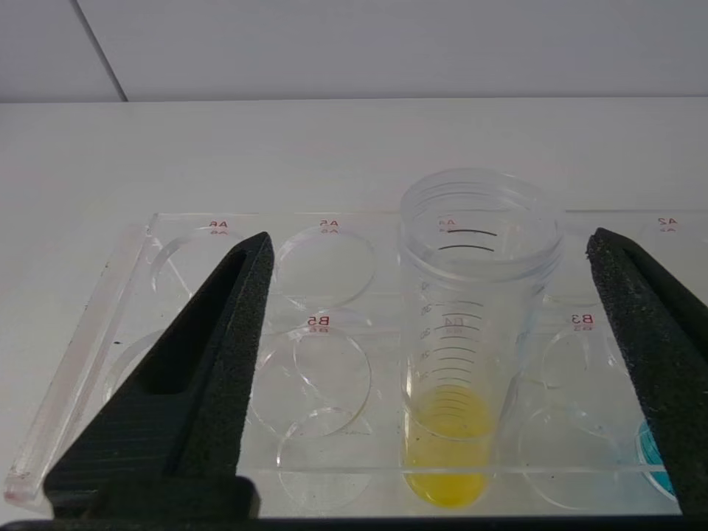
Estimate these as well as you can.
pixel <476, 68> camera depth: 30 cm
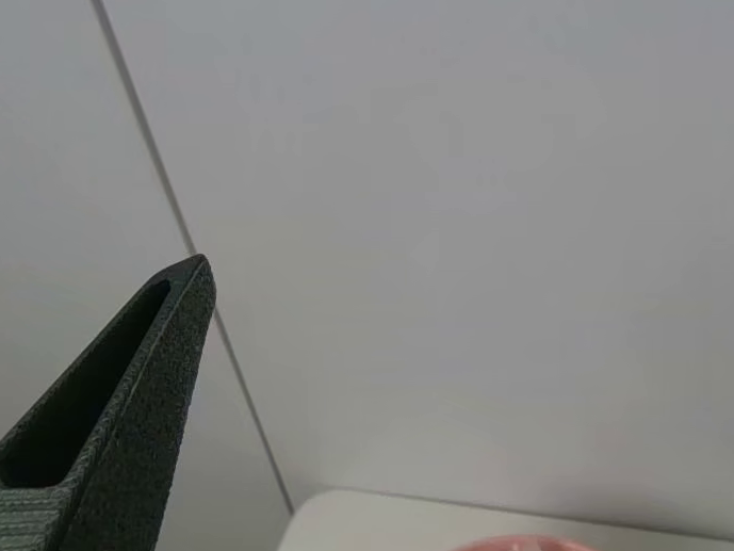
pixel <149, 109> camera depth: 31 cm
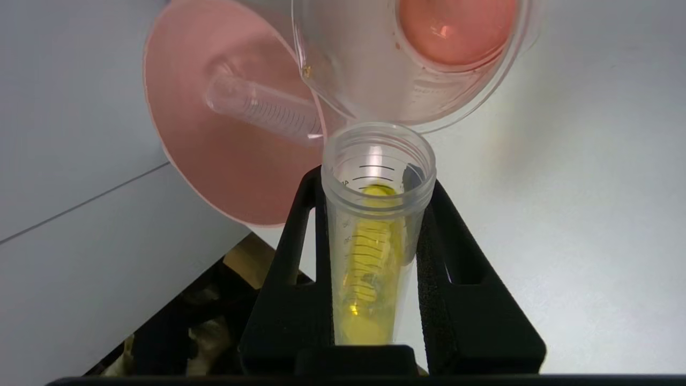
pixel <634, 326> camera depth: 23 cm
